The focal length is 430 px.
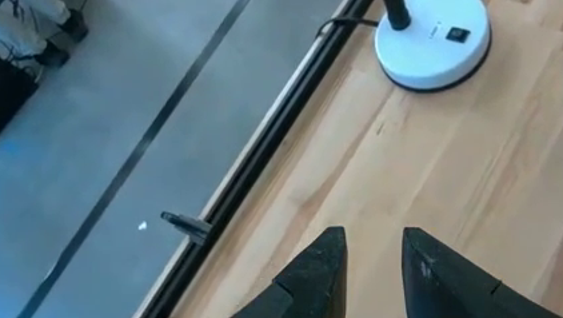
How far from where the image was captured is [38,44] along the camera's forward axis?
2.68 metres

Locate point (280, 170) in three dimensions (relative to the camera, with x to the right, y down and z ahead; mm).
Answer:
(1, 14, 524)

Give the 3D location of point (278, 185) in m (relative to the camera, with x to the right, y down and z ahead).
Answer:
(-0.002, 0.031, 0.518)

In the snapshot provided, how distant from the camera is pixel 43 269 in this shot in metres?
2.06

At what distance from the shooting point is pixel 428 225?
0.41 m

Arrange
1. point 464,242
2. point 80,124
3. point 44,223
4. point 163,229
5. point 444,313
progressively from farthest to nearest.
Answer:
point 80,124
point 44,223
point 163,229
point 464,242
point 444,313

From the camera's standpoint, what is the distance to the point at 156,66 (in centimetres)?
225.9

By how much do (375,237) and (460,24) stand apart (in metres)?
0.24

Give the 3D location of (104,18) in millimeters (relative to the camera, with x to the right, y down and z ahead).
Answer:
(-1018, -820, 2695)

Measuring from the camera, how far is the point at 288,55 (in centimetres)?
183.2

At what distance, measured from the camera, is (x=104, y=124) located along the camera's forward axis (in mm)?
2277

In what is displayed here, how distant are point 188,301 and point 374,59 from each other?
14.26 inches

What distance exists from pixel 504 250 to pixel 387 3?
0.28 meters

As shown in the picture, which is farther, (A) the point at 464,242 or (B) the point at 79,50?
(B) the point at 79,50

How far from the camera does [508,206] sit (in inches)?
14.94

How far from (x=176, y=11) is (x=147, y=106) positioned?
560 millimetres

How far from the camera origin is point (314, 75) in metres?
0.54

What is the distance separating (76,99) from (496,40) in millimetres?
2441

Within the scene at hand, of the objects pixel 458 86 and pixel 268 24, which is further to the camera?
pixel 268 24

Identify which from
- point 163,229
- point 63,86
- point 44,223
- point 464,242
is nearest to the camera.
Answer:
point 464,242

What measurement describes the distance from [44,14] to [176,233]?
169.5 centimetres

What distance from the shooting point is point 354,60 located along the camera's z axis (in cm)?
53.4
